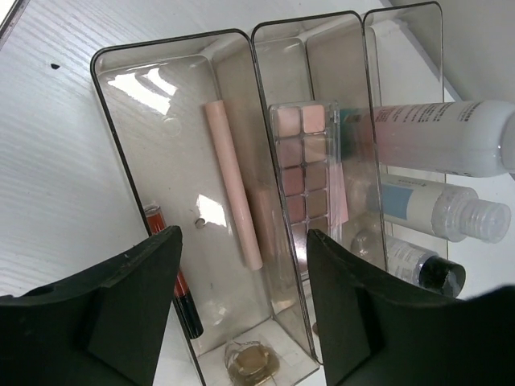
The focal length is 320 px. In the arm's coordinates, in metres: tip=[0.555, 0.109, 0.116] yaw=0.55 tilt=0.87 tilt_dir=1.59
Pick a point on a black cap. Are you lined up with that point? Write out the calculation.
Black cap: pixel (442, 277)
Spot straight below the gripper: (186, 205)
Offset right in the picture ~ 0.164 m
Offset up in the picture ~ -0.055 m
Picture right, in the arm's axes = (cos(yaw), sin(yaw)) = (cos(0.55), sin(0.55)) = (0.853, 0.523)
Picture up, in the arm's axes = (-sin(yaw), cos(yaw)) = (-0.523, 0.853)
Move = offset right * picture right + offset up * picture up = 0.164 * (0.853, 0.523) + (-0.055) * (-0.523, 0.853) = (0.169, 0.039) m
Goal = tip + move = (0.555, 0.109) + (0.169, 0.039) = (0.724, 0.148) m
Distance to move = sqrt(0.169**2 + 0.039**2) = 0.173 m
Lined up (within 0.02 m)? 0.173 >= 0.02, so no
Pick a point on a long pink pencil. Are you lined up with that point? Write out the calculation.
Long pink pencil: pixel (215, 110)
Spot straight below the gripper: (186, 205)
Offset right in the picture ~ 0.017 m
Offset up in the picture ~ 0.064 m
Picture right, in the arm's axes = (cos(yaw), sin(yaw)) = (cos(0.55), sin(0.55)) = (0.853, 0.523)
Picture up, in the arm's axes = (-sin(yaw), cos(yaw)) = (-0.523, 0.853)
Move = offset right * picture right + offset up * picture up = 0.017 * (0.853, 0.523) + 0.064 * (-0.523, 0.853) = (-0.019, 0.063) m
Goal = tip + move = (0.555, 0.109) + (-0.019, 0.063) = (0.536, 0.172) m
Distance to move = sqrt((-0.019)**2 + 0.063**2) = 0.066 m
Lined up (within 0.02 m)? 0.066 >= 0.02, so no
